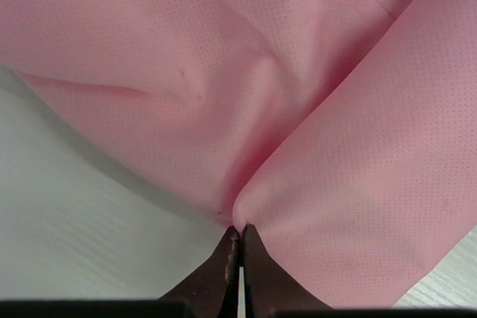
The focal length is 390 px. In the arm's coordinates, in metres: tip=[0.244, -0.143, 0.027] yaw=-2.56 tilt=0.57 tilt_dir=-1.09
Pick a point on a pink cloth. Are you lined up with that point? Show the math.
Pink cloth: at (201, 62)
Spot straight below the gripper: (236, 214)
Offset right in the picture: about -0.013 m
Offset up in the picture: about 0.062 m
Picture right, in the arm's axes = (cos(yaw), sin(yaw)) = (cos(-2.56), sin(-2.56)) = (-0.836, -0.549)
Picture up, in the arm's axes = (-sin(yaw), cos(yaw)) = (0.549, -0.836)
Move = offset right * picture right + offset up * picture up = -0.013 * (-0.836, -0.549) + 0.062 * (0.549, -0.836) = (0.045, -0.045) m
Goal = tip + move = (0.244, -0.143) + (0.045, -0.045) = (0.289, -0.188) m
Distance to move = sqrt(0.045^2 + (-0.045)^2) = 0.064 m
Lined up (within 0.02 m)? 0.064 >= 0.02, so no
